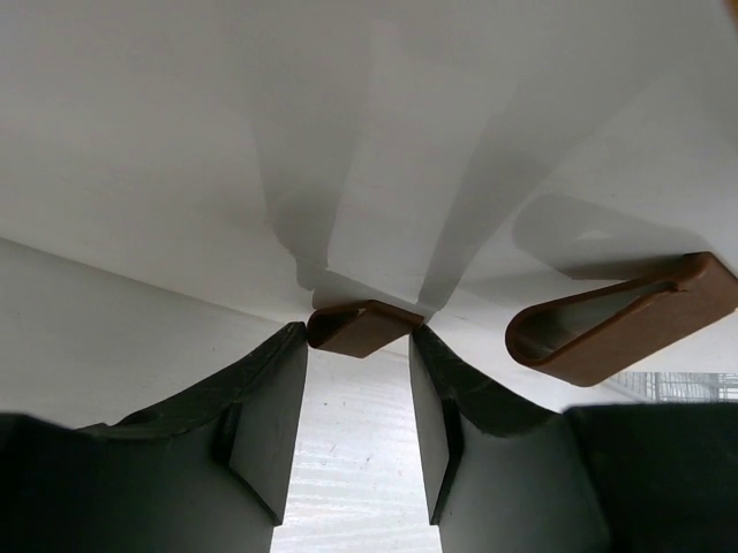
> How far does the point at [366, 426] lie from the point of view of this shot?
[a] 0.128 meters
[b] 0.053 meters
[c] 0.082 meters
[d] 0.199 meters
[d]
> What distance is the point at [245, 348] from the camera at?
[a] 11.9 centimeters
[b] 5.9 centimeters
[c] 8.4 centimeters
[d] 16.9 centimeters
[d]
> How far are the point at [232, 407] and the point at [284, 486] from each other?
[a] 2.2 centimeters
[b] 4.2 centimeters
[b]
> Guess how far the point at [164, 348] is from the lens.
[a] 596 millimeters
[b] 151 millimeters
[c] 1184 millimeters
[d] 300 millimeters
[b]
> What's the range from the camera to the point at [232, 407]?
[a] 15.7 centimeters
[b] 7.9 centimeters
[b]
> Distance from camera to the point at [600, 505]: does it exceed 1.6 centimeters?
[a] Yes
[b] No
[a]
